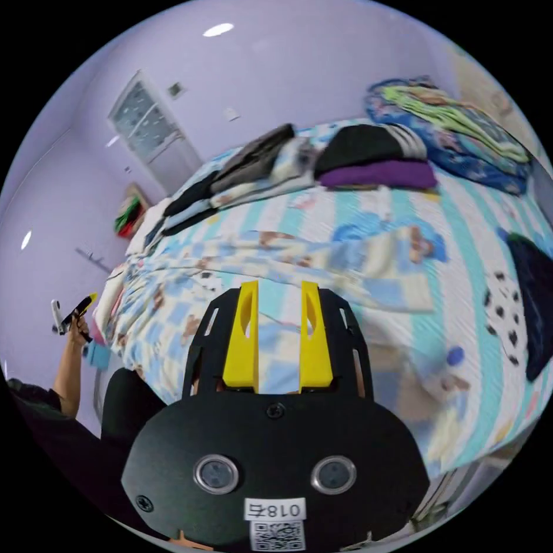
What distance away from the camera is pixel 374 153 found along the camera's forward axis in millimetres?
311

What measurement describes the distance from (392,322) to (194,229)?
681 mm

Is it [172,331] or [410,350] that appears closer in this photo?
[410,350]

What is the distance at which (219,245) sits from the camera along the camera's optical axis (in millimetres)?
463

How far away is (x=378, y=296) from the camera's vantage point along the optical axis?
0.234m

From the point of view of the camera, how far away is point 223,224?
0.524 m

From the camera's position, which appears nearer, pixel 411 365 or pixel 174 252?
pixel 411 365

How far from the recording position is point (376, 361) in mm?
184

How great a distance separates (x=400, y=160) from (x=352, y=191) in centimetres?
16.2

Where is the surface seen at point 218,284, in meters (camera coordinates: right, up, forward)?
(-0.141, -0.018, 0.386)

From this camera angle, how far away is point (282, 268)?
334 mm

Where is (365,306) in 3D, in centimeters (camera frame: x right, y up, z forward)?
(14.0, -4.6, 23.5)

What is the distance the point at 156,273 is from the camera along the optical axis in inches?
21.02

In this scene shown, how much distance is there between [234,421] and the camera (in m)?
0.039

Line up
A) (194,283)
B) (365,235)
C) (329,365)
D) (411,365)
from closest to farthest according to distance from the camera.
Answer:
(329,365) < (411,365) < (365,235) < (194,283)

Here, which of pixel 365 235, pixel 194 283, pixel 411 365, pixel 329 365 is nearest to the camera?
pixel 329 365

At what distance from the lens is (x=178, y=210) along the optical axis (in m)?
0.646

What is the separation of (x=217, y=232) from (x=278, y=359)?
1.422 feet

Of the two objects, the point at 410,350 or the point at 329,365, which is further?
the point at 410,350

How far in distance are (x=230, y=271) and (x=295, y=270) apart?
0.544ft

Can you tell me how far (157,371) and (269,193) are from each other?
0.594m

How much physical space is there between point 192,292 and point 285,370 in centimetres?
31.5

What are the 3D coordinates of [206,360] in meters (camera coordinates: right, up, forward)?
(-0.031, -0.037, 0.064)
